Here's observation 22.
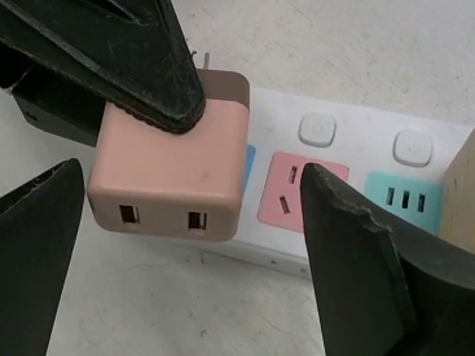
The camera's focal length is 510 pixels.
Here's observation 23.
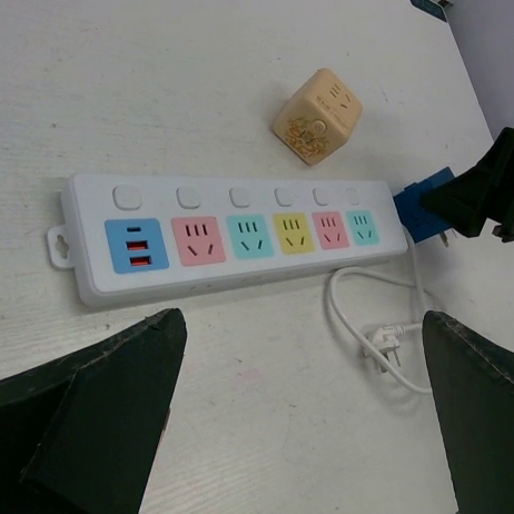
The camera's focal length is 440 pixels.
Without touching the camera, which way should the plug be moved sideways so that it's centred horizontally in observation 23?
left
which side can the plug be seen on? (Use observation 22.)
left
